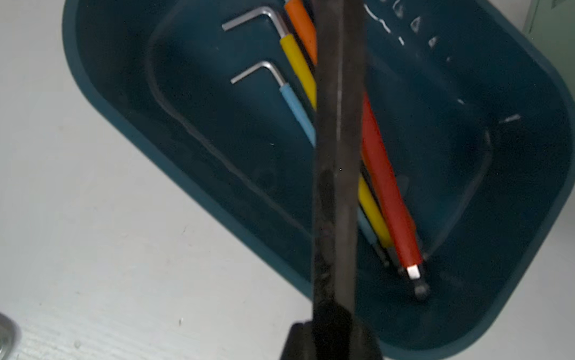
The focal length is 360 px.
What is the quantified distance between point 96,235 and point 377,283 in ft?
0.55

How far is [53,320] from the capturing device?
0.727 ft

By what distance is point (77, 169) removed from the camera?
0.728 ft

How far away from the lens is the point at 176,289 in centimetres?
22.6

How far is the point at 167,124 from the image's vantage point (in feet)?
0.69

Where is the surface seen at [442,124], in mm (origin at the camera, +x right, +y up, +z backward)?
(106, 36, -235)

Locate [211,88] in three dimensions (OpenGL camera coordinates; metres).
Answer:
(-0.046, 0.054, -0.223)

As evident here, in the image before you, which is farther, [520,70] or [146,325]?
[146,325]

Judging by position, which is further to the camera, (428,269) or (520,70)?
(428,269)

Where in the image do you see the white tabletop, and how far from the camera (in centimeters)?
[140,346], 22.5 centimeters

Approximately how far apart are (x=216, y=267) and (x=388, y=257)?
0.11 metres

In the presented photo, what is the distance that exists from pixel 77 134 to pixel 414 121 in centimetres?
20.9

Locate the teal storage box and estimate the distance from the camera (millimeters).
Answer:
(528, 162), 203 millimeters

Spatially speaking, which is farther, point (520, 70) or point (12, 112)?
point (12, 112)

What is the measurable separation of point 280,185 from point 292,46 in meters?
0.08

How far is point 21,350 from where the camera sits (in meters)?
0.22

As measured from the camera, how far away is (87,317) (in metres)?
0.22

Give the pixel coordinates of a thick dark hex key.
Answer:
(334,107)

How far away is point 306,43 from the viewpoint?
0.22 meters

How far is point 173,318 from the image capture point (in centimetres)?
22.6
